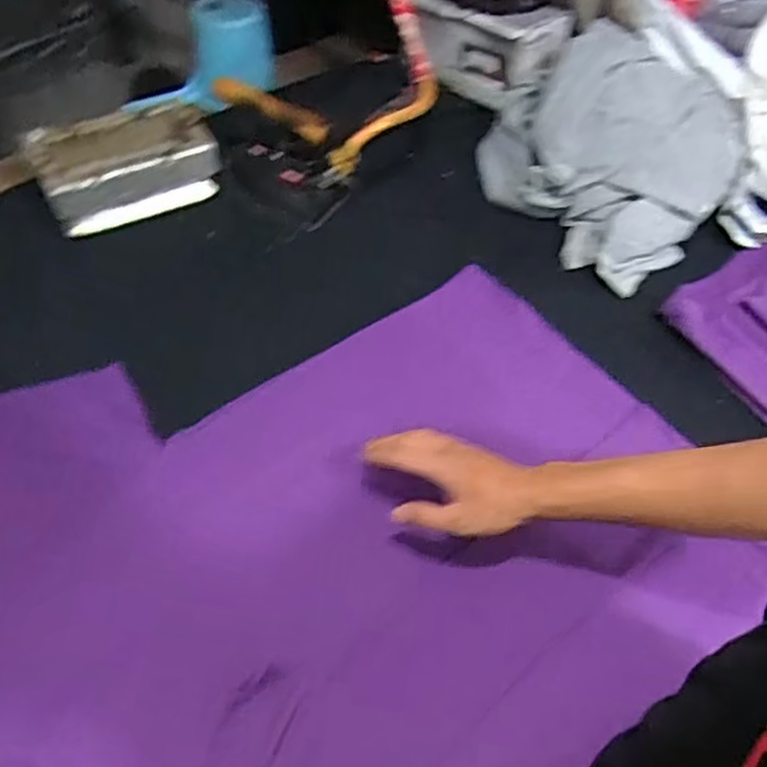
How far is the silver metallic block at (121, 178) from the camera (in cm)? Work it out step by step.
Edges: (39, 189), (218, 145)
Actual size ≈ 25.8 cm
Apparent size = sqrt((218 - 39)^2 + (189 - 145)^2) = 184 px
Focal length ≈ 670 px
Distance = focal length * actual size / apparent size = 670 * 25.8 / 184 = 93.9 cm
